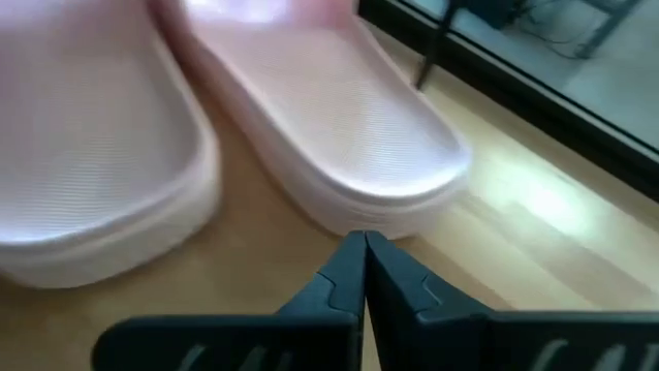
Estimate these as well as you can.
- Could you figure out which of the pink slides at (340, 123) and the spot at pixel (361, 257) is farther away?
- The more distant is the pink slides at (340, 123).
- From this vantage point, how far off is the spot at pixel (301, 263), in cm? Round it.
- It's roughly 13 cm from the lens.
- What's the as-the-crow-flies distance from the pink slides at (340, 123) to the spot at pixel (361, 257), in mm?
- Around 75 mm, point to point.
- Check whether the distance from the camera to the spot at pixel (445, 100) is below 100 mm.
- No.
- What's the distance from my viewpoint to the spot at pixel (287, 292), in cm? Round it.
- The spot at pixel (287, 292) sits about 12 cm away.
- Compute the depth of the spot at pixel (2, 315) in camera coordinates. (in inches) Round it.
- 4 in or so.
